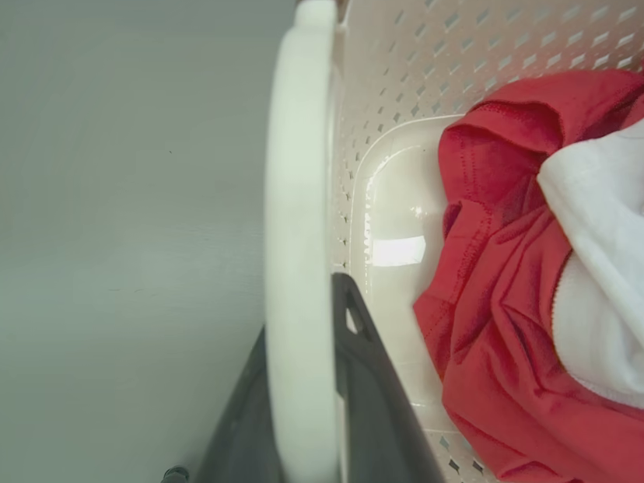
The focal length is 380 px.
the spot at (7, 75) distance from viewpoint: 32.5 centimeters
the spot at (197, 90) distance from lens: 34.9 centimeters
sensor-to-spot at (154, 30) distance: 34.9 centimeters
